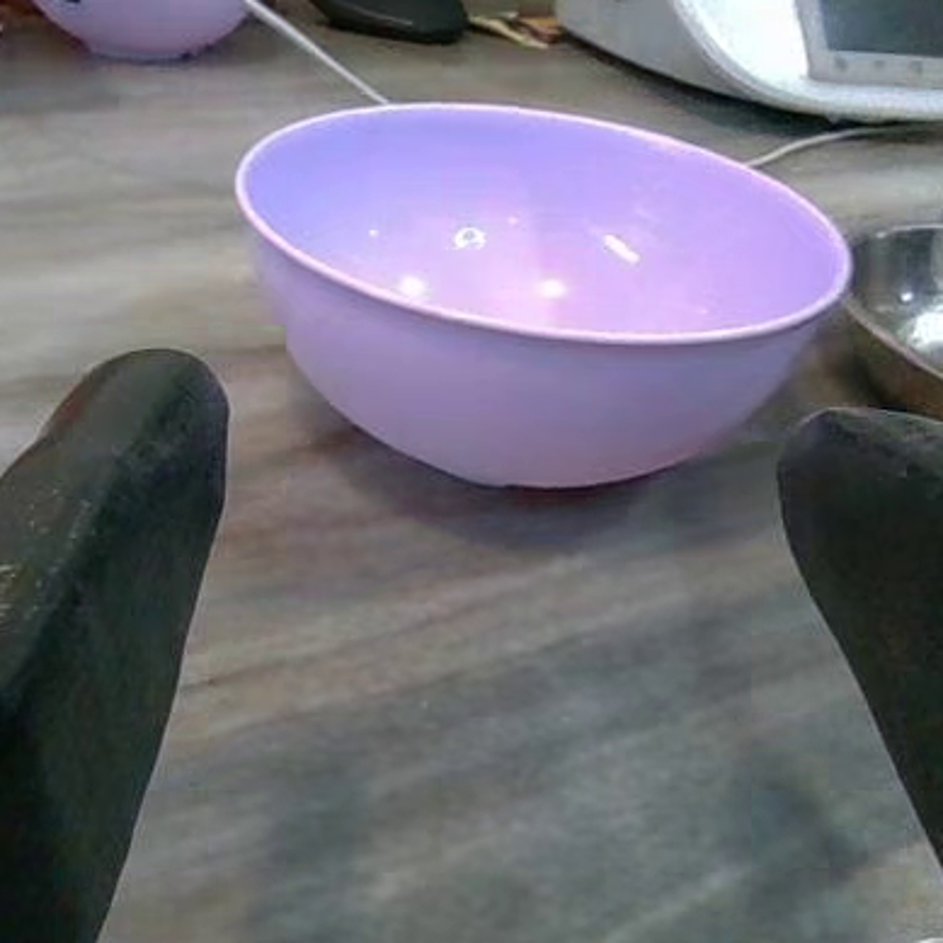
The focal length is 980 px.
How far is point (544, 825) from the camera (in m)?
0.155
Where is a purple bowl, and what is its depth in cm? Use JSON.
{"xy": [539, 292], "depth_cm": 28.6}
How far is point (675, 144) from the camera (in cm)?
27.8
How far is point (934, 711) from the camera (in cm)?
7.9
